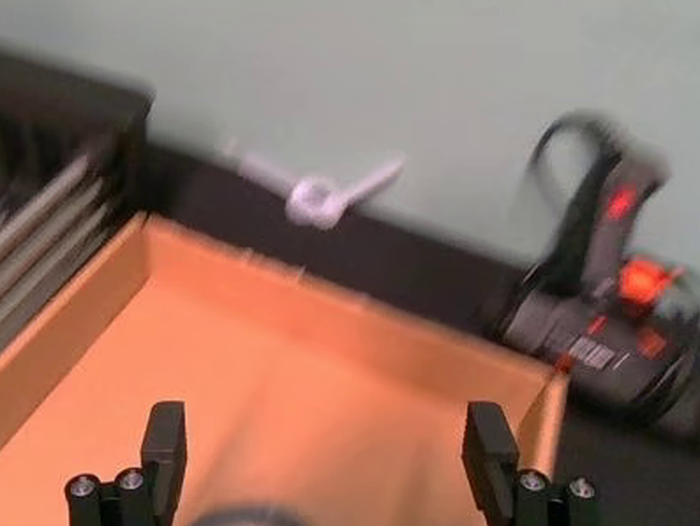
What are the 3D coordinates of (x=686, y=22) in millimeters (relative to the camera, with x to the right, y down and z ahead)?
(134, -96, 279)

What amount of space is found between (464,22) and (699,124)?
0.110 meters

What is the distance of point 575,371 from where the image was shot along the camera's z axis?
30.7cm

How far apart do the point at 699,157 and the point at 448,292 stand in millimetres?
131

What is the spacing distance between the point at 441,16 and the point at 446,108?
0.047 meters

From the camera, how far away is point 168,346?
317 mm

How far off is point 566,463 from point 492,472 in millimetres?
152

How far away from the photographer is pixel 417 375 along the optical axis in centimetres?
31.0

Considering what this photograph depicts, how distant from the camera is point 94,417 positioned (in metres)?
0.287

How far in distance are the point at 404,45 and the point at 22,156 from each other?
0.207m

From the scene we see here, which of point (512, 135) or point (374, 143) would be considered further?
point (374, 143)

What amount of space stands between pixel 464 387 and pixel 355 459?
0.056 metres

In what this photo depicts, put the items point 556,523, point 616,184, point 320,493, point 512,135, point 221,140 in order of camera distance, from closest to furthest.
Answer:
point 556,523 < point 320,493 < point 616,184 < point 512,135 < point 221,140

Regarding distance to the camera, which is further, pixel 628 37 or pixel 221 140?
pixel 221 140

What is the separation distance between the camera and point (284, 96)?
0.377 meters

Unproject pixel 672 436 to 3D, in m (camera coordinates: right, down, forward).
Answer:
(0.136, 0.073, 0.308)

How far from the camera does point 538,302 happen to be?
30.9 centimetres

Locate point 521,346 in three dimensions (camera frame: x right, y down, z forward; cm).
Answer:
(7.3, 3.6, 30.9)

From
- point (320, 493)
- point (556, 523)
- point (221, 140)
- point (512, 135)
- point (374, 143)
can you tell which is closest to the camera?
point (556, 523)

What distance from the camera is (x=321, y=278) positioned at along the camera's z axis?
362 millimetres

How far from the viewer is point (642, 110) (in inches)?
12.12

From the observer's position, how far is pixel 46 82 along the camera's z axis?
1.017 ft
